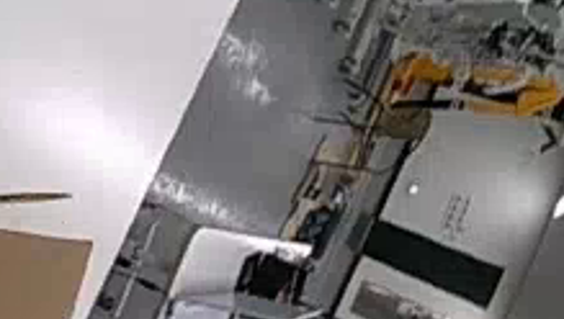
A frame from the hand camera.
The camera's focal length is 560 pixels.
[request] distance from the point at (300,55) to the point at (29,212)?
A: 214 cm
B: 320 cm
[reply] B
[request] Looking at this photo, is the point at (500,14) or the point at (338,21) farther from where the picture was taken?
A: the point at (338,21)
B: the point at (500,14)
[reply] B
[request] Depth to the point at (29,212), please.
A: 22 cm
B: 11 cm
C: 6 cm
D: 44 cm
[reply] D
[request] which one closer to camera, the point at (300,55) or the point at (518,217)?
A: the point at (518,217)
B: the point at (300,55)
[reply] B
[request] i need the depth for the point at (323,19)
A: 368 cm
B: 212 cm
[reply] A
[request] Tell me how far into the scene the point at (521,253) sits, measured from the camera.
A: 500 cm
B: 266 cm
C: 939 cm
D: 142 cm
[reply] C
